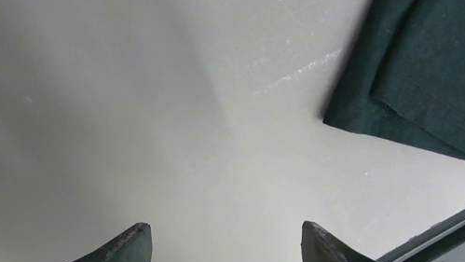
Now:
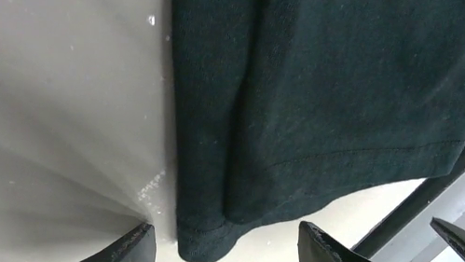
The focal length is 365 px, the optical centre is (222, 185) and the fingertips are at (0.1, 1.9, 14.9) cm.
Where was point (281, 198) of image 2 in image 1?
[401, 109]
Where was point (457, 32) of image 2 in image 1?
out of view
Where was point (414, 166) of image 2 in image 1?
out of view
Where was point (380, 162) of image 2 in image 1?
out of view
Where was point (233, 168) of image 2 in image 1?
[390, 55]
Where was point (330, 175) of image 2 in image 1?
[432, 116]
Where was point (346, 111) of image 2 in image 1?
[455, 67]
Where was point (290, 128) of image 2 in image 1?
[424, 54]
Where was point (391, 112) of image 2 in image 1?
out of view
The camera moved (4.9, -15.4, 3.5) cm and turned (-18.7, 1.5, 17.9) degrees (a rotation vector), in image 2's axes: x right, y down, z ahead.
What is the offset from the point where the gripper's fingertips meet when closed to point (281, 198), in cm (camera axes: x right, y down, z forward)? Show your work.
Match in image 1: (401, 109)
Lens distortion: small
With the camera's turn undone = (401, 109) rotated by (18.7, -1.5, -17.9) degrees = (360, -88)
Disparity in y = -88 - 198 = -286 px
Pixels from centre = -88 - 185 = -273 px
Depth = (focal length * move down - pixels from centre * move ahead) / disparity = (365 * (-15.4) - (-273) * 3.5) / (-286) = (-5621 - (-955.5)) / (-286) = -4665.5 / (-286) = 16.3 cm
Right of the camera = (x - centre x) * depth / focal length = (281 - 222) * 16.3 / 365 = 2.6 cm
Down from the camera = (y - centre y) * depth / focal length = (198 - 185) * 16.3 / 365 = 0.6 cm
Offset = (right, down, depth) - fingertips = (2.6, 0.6, 16.3) - (0.1, 1.9, 14.9) = (2.5, -1.3, 1.4) cm
Between the fingers? no
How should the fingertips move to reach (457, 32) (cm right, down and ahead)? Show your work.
Match in image 1: out of view, so can't triangulate
Depth ~ 15.9 cm
Right of the camera ~ 10.4 cm
Down from the camera ~ -6.8 cm
Offset = (right, down, depth) - fingertips = (10.4, -6.8, 15.9) - (0.1, 1.9, 14.9) = (10.3, -8.7, 1.0) cm
Between the fingers? no
